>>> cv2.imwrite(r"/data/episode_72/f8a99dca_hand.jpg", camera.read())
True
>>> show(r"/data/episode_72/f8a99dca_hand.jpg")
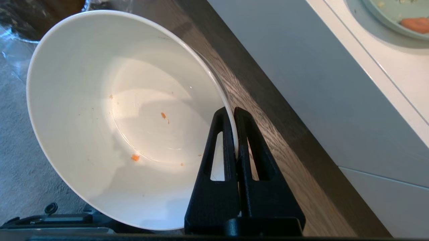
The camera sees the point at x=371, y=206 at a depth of 52.9 centimetres.
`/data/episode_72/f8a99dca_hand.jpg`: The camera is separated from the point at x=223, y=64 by 69.7 centimetres.
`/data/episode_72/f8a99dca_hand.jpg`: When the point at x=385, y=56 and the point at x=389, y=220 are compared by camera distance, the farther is the point at x=389, y=220.
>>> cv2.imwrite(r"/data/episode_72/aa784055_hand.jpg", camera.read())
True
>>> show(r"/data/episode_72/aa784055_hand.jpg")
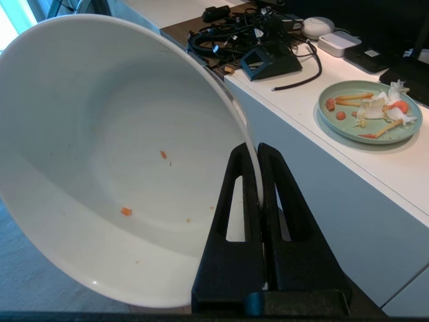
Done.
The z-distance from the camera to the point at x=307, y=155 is 57.8 centimetres.
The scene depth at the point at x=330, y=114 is 57.7 centimetres.
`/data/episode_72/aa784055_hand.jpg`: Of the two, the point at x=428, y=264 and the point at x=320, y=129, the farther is the point at x=320, y=129.
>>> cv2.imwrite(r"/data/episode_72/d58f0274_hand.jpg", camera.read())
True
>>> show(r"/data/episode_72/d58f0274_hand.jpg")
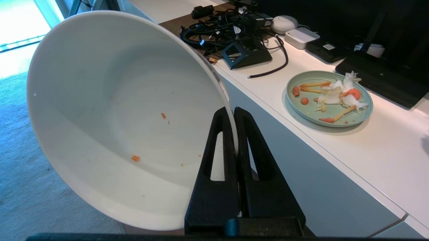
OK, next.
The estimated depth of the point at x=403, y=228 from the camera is 36.3 centimetres.
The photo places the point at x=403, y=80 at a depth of 55.1 centimetres.
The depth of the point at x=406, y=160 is 42.5 centimetres.
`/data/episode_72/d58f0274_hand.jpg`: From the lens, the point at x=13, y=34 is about 178.6 centimetres away.
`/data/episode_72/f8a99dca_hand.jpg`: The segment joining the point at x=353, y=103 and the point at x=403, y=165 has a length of 12.0 centimetres.
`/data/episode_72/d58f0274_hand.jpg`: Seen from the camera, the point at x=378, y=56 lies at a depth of 63.0 centimetres.
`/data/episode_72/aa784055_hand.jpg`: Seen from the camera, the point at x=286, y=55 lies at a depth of 68.5 centimetres.
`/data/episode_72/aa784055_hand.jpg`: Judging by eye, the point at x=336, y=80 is 67.1 centimetres from the camera.
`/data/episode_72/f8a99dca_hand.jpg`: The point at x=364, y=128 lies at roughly 35.0 centimetres from the camera.
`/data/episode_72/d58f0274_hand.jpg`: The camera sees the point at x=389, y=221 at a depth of 37.8 centimetres.
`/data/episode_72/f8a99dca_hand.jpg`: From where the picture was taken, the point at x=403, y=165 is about 32.5 centimetres away.
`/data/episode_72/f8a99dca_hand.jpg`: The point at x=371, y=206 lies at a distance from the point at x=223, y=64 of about 55.8 centimetres.
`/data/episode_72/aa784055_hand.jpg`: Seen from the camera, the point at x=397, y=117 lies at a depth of 54.4 centimetres.
